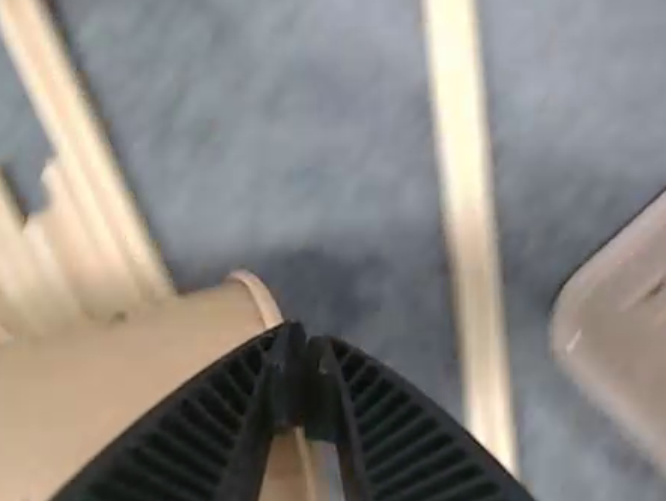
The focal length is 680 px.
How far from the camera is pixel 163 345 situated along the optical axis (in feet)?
0.478

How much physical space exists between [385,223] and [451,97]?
0.122ft

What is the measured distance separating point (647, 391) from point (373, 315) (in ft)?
0.233

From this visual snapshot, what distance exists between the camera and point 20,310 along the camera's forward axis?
0.182m

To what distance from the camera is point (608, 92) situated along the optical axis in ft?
0.588

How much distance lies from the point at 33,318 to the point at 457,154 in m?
0.119

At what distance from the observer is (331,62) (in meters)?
0.177

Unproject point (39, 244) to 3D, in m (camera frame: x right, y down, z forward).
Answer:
(-0.075, -0.002, 0.178)

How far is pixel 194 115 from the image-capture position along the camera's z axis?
0.178 metres

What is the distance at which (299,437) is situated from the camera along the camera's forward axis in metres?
0.130

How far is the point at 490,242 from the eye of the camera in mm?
179

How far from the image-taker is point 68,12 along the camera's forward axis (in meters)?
0.175

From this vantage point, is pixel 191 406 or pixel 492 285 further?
pixel 492 285

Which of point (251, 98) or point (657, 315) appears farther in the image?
point (251, 98)

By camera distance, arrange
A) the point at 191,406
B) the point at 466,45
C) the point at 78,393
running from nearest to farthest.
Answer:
the point at 191,406, the point at 78,393, the point at 466,45

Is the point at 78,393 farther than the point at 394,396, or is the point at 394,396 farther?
the point at 78,393

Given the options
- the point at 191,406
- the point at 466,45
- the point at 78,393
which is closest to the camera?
the point at 191,406

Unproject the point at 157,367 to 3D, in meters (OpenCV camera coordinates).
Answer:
(-0.036, 0.024, 0.142)

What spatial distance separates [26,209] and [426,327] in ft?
0.361

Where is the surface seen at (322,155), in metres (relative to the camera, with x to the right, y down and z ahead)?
(-0.003, -0.025, 0.180)

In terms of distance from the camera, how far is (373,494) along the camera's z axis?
91mm

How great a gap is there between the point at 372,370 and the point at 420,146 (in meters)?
0.079
